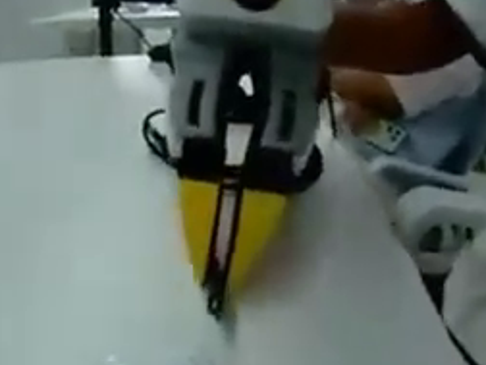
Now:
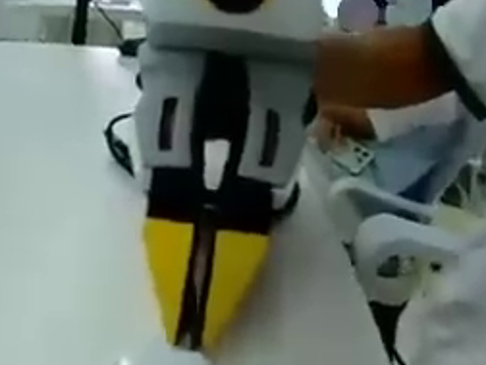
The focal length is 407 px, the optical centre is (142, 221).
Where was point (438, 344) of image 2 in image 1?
[479, 302]
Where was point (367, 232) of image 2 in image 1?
[407, 205]
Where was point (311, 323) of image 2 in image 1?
[353, 284]
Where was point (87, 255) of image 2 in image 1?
[141, 243]
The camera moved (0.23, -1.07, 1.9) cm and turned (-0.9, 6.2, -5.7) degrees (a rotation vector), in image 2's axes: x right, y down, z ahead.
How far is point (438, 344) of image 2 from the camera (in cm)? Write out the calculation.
Same point in image 1: (479, 302)
Lens distortion: too large to triangulate
Estimated depth ≈ 26.0 cm
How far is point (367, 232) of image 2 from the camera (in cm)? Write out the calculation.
Same point in image 1: (407, 205)
Lens distortion: too large to triangulate
Estimated depth ≈ 47.9 cm
